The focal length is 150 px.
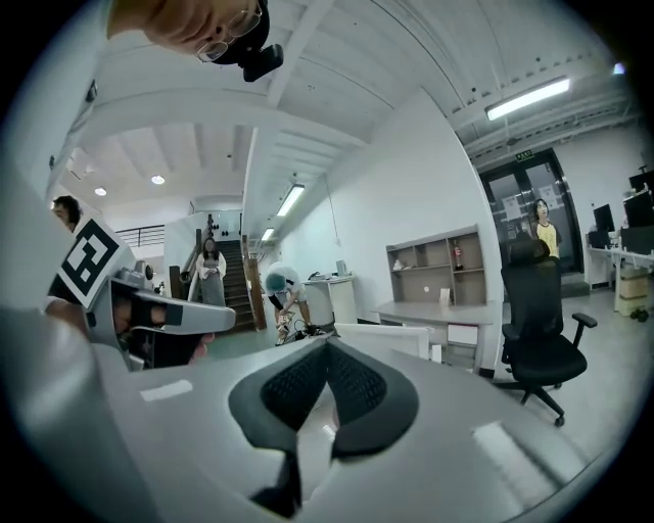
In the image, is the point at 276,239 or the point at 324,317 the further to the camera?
the point at 276,239

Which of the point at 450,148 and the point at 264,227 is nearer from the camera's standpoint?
the point at 450,148

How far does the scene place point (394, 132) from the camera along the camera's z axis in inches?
53.53

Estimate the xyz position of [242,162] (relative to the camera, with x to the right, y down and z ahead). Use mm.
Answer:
(-3147, -3688, 4777)

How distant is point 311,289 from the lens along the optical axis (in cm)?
241.1

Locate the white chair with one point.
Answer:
(394,340)

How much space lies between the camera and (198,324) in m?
0.107

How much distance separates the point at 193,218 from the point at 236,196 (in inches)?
120.75

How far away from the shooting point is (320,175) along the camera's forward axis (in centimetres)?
263.5

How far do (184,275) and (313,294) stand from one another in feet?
6.926

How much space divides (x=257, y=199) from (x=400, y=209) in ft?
8.020

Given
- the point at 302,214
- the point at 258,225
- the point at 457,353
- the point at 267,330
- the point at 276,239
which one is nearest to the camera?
the point at 457,353

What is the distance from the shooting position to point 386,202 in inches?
64.47

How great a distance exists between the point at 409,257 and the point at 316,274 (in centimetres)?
197.3

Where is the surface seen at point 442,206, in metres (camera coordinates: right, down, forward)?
(1.026, -0.484, 1.137)

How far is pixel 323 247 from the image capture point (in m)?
2.913

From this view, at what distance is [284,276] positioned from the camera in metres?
1.759

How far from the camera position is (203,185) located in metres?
4.899
